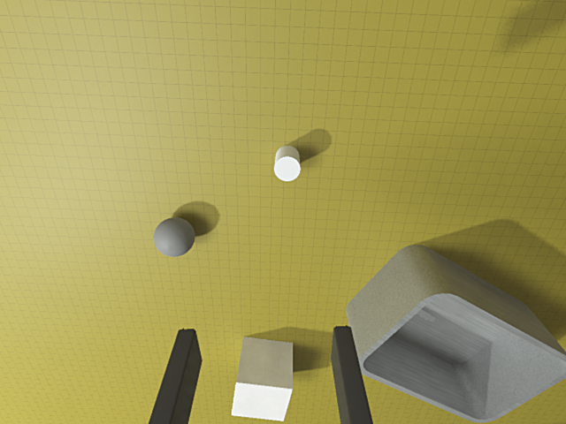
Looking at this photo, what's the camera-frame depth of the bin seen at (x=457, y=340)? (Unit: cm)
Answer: 36.7
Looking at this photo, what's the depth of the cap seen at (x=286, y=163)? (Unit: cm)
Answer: 24.6
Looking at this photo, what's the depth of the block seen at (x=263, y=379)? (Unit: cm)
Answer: 33.4
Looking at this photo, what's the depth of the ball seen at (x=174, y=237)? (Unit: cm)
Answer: 27.5
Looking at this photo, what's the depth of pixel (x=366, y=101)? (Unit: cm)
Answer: 24.9
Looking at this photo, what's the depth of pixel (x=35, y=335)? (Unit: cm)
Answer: 38.2
